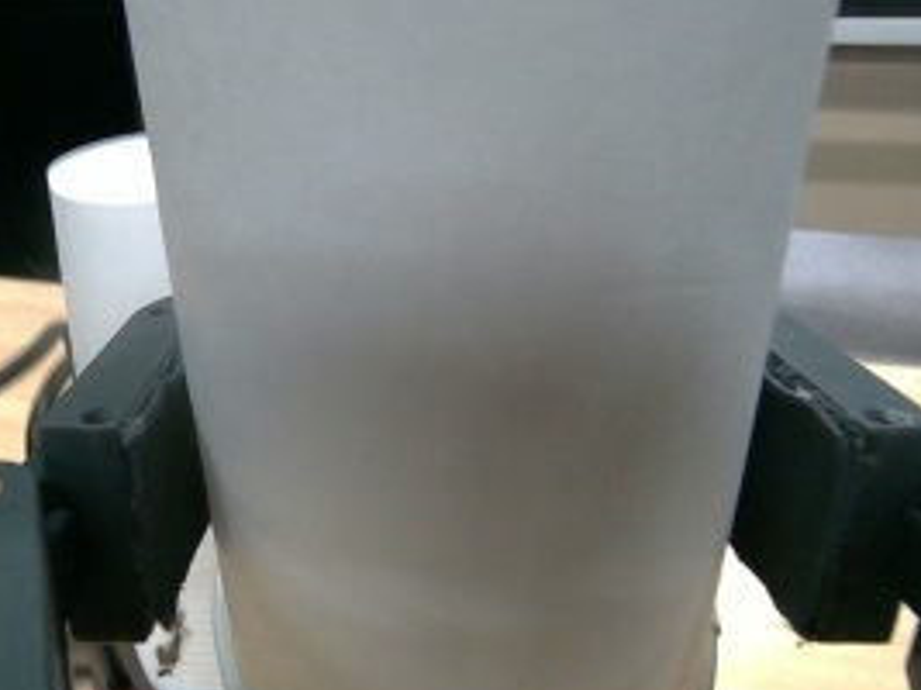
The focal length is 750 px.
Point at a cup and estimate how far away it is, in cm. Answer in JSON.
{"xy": [474, 284], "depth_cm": 5.2}
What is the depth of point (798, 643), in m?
0.287
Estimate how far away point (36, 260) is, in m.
1.506
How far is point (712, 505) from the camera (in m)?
0.069
